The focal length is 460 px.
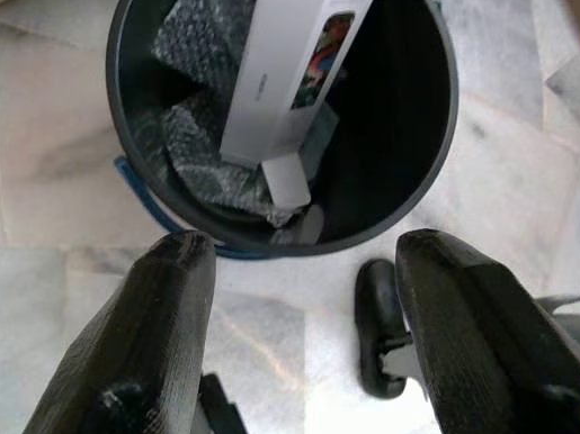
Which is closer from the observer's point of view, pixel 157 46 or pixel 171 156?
pixel 157 46

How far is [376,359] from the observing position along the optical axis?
2.050ft

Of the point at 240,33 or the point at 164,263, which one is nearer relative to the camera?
the point at 164,263

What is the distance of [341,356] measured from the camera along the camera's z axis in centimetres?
63.8

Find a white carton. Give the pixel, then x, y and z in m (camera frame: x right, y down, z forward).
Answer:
[295, 57], at (0.005, -0.147, 0.423)

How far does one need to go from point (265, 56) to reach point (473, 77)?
43.2 cm

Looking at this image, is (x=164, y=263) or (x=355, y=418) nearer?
(x=164, y=263)

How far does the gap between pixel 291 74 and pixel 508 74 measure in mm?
459

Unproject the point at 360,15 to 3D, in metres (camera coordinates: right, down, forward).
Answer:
(0.062, -0.179, 0.405)

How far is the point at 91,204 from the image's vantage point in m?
0.582

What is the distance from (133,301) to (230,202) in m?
0.508

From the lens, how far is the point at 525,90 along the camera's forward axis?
738 mm

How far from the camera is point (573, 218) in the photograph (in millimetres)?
742

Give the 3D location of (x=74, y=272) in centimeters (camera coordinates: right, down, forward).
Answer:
(-27.6, 7.2, 57.6)

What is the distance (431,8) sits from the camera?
38.6cm

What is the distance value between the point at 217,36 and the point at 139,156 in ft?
0.559

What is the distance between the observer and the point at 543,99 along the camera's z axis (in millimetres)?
744

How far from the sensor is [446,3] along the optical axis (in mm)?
717
